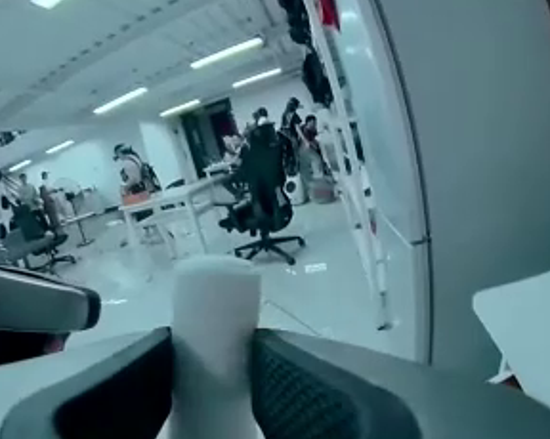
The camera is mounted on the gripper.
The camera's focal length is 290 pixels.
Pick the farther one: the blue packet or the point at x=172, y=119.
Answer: no blue packet visible
